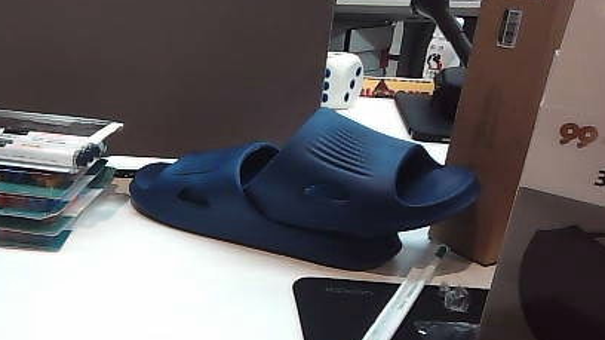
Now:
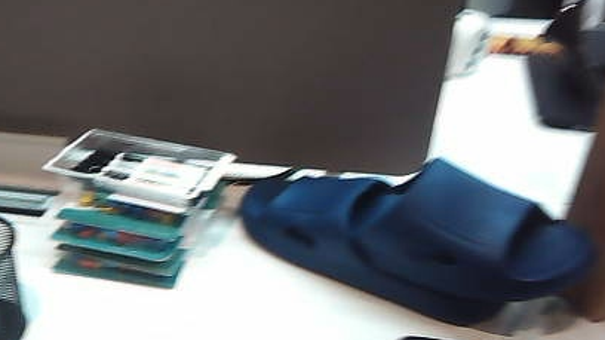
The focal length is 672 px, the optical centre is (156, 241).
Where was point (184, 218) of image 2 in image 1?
[71, 184]
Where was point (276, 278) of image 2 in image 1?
[169, 242]
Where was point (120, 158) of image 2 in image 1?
[1, 132]
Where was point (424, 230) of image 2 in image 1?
[314, 168]
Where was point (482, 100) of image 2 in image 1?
hidden
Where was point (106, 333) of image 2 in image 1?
out of view
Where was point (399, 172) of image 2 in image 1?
hidden
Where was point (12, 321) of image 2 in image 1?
out of view
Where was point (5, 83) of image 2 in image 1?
out of view
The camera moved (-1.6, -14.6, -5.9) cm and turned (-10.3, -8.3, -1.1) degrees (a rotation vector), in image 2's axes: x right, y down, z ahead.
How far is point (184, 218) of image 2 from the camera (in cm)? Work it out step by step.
Same point in image 1: (71, 184)
Lens distortion: small
With the camera's turn undone = (71, 184) rotated by (10.3, 8.3, 1.1) degrees = (170, 59)
Shift in y = 59 - 218 = -159 px
Pixels from centre = 59 - 241 = -182 px
Depth = (focal length * move down - pixels from centre * move ahead) / shift = (672 * (-14.6) - (-182) * (-5.9)) / (-159) = (-9811.2 - 1073.8) / (-159) = -10885 / (-159) = 68.5 cm
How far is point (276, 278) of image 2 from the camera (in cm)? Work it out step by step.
Same point in image 1: (169, 242)
Lens distortion: small
With the camera's turn undone = (169, 242) rotated by (10.3, 8.3, 1.1) degrees = (270, 120)
Shift in y = 120 - 278 = -158 px
Pixels from centre = 120 - 241 = -121 px
Depth = (focal length * move down - pixels from centre * move ahead) / shift = (672 * (-14.6) - (-121) * (-5.9)) / (-158) = (-9811.2 - 713.9) / (-158) = -10525.1 / (-158) = 66.6 cm
